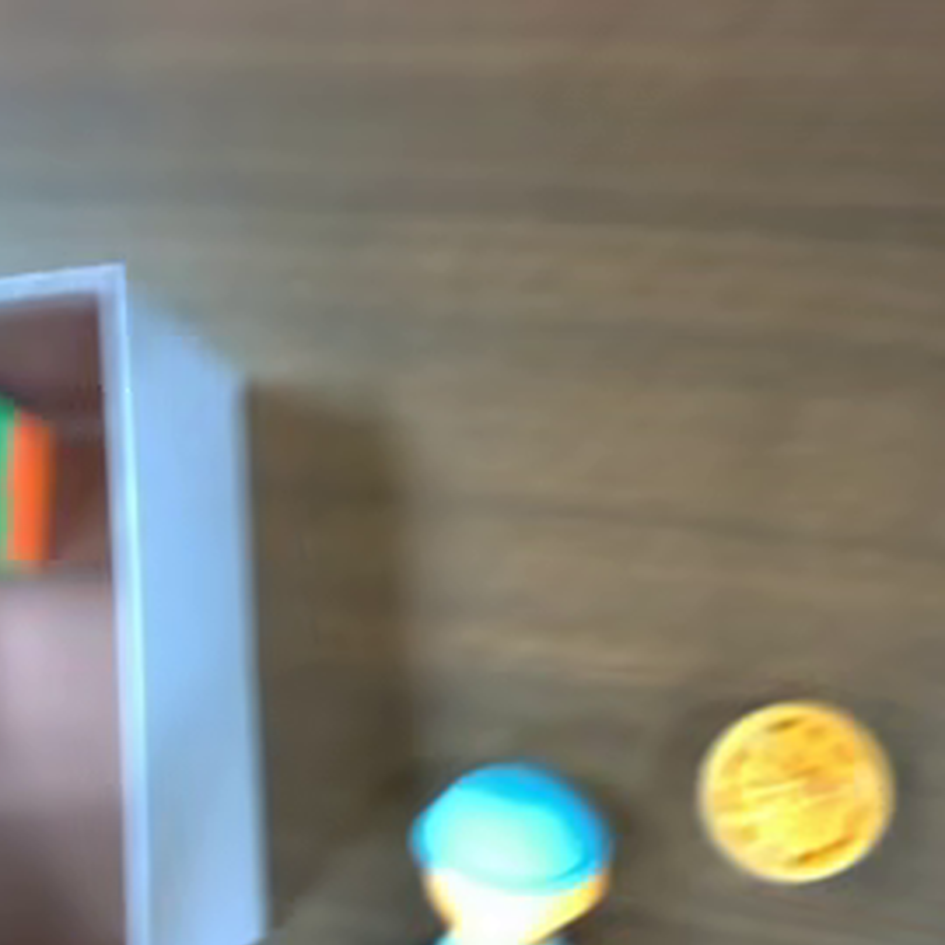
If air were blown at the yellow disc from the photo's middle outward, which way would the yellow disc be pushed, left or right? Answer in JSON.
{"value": "right"}
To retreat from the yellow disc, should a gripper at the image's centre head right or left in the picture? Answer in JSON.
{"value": "left"}
